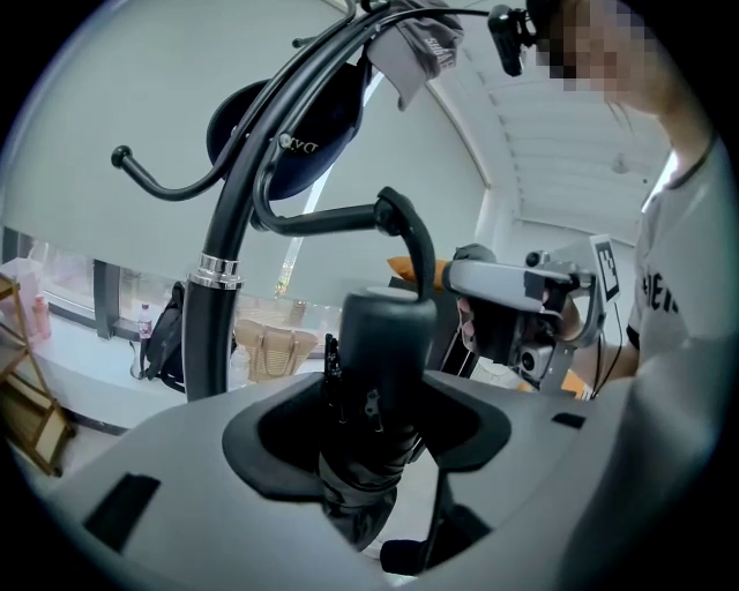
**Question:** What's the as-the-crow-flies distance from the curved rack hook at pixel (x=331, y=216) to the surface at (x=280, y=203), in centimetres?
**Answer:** 71

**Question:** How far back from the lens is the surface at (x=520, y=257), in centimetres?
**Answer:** 206

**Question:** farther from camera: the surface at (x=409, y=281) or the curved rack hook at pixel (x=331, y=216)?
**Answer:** surface at (x=409, y=281)

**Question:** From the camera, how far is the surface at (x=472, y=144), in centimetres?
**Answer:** 125

